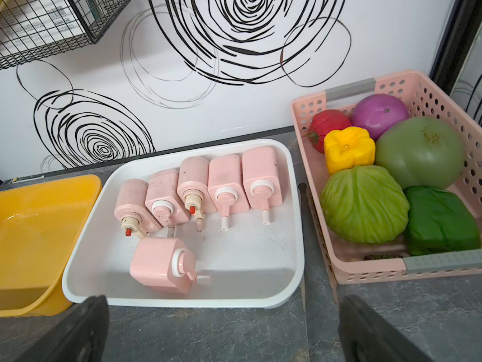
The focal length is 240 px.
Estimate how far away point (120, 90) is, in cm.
53.7
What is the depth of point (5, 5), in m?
0.261
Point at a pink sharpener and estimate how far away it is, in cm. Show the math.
Pixel: (259, 159)
Opposite edges: (244, 188), (279, 183)
Span in pixels = √((279 − 244)² + (188 − 183)²) = 35 px
True span ≈ 5.3 cm
Depth = focal length × true span ÷ span in pixels = 240 × 5.3 ÷ 35 = 36.3 cm
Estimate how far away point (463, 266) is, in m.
0.220
